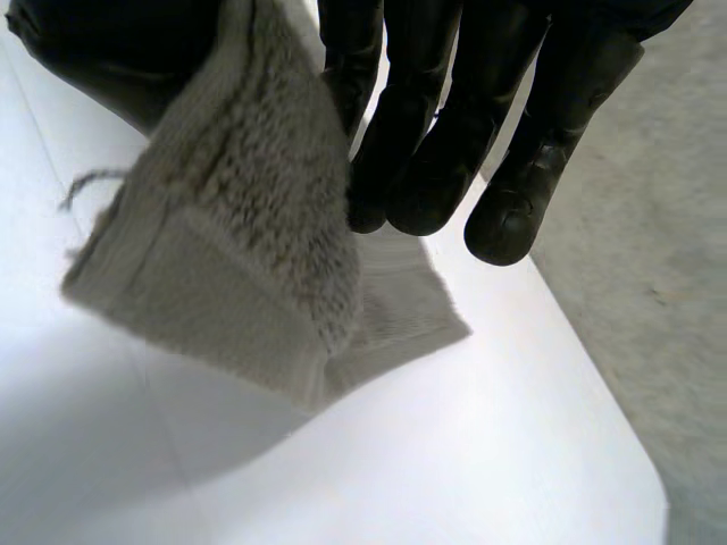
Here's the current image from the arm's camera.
What's the distance to point <86, 360> from the camera position, in m? Leave out the unit. Answer: 0.21
Which one's nearer, point <103, 418> or point <562, 190>? Answer: point <103, 418>
depth from camera for point <627, 254>
(Unit: m) Leave out the unit. Answer: 0.56
Which is closest to the camera between point <641, 342> and point <361, 525>? Answer: point <361, 525>
Could you tell me how far apart point <627, 254> and point <86, 360> really are, in m? Leave out the unit. Answer: 0.58
How distant is point <361, 525> from point <707, 484>, in m? Leave out the unit. Answer: 0.53
How far apart, point to point, are point <562, 190> and point <641, 342>, in m? Leave out the unit. Answer: 0.22
